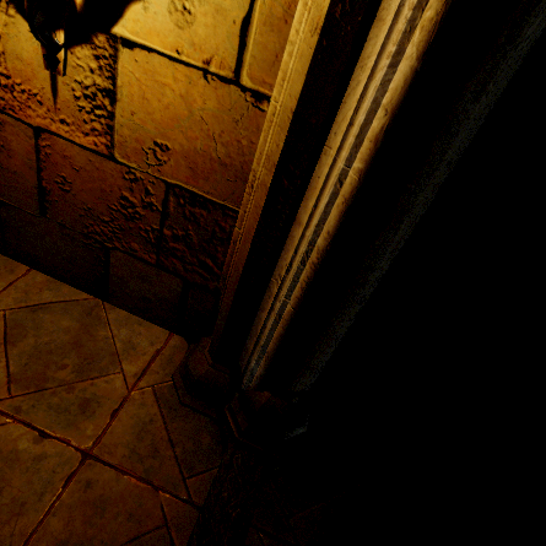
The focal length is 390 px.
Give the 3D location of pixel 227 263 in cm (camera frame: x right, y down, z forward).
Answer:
(-26, -6, 224)

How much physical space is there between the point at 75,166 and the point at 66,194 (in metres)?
0.23

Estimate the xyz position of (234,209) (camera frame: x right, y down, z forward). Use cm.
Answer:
(-20, -33, 203)

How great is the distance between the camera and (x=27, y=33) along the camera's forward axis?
5.87ft

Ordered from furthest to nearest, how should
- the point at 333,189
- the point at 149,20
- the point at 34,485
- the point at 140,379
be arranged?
the point at 140,379 > the point at 34,485 > the point at 149,20 > the point at 333,189

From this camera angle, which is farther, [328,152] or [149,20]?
[149,20]

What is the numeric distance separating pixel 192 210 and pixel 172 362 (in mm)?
1088

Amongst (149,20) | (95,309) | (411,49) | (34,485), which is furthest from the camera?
(95,309)

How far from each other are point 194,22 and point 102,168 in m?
0.94

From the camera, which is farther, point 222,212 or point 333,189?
point 222,212

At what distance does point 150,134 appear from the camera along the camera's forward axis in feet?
6.28

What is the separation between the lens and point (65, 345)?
248 cm

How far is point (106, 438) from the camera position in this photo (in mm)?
2157

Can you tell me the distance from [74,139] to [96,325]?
4.03 ft

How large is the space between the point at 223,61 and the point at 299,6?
1.22 feet

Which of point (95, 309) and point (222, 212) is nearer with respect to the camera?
point (222, 212)

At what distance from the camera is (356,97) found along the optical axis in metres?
1.29

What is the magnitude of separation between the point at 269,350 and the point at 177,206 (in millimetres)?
915

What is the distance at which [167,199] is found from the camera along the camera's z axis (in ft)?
6.94

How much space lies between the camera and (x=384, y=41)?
1152 millimetres

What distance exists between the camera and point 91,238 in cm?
247

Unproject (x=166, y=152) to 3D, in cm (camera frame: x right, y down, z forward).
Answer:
(-54, -61, 195)

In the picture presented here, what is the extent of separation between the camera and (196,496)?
2086 mm
